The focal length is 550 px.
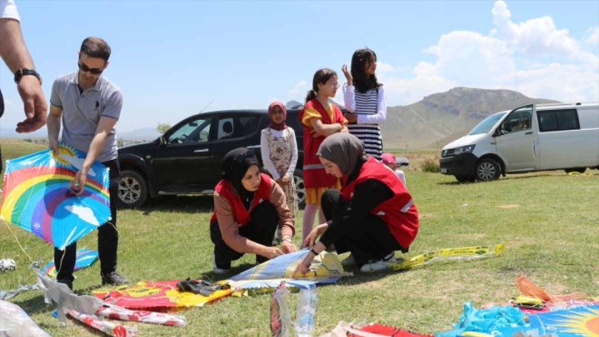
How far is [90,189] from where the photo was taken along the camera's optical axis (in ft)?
12.6

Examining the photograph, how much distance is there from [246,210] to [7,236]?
185 inches

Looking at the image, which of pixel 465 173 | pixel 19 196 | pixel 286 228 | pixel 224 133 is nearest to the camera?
pixel 19 196

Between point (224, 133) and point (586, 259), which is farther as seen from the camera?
point (224, 133)

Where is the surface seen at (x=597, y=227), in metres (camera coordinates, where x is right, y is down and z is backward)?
(2.81, 0.56, -5.16)

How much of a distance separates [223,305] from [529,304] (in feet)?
5.82

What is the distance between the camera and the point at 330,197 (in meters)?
4.19

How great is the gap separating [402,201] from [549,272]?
3.52 ft

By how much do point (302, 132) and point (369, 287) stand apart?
563 cm

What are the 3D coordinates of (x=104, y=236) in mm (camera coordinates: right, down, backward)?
(-1456, 510, -4078)

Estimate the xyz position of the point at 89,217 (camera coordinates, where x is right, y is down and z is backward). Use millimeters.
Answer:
(-1410, 329, -3676)

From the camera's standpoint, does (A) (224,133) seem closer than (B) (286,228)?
No

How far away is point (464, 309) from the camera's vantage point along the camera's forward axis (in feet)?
9.00

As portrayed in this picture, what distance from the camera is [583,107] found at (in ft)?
45.2

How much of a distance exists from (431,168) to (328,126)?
14655mm

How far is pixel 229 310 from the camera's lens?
3283 mm

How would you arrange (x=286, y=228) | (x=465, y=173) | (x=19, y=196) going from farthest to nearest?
1. (x=465, y=173)
2. (x=286, y=228)
3. (x=19, y=196)

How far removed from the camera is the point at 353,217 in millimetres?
3811

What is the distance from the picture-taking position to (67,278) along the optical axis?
3.88 meters

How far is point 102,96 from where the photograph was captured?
3973 mm

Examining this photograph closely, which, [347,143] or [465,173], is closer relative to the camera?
[347,143]

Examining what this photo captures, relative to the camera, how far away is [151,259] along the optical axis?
5.50 m

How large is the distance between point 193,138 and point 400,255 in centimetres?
580
